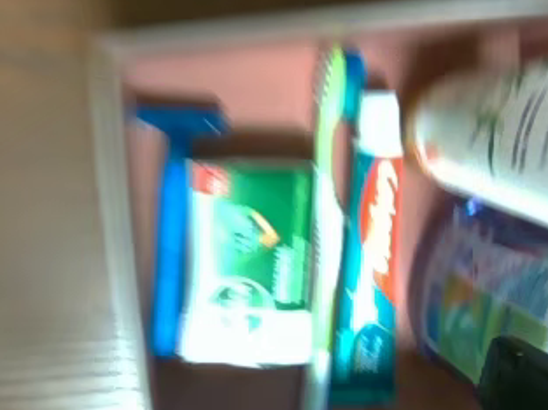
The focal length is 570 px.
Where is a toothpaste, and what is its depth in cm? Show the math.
Location: (365, 300)
Opposite edges: (361, 403), (375, 91)
Span in the image = √((375 − 361)² + (403 − 91)²) = 312 px
Actual span ≈ 15.0 cm
Depth = focal length × actual span / span in the image = 570 × 15.0 / 312 = 27.4 cm
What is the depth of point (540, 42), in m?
0.27
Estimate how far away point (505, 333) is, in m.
0.21
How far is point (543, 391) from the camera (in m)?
0.07
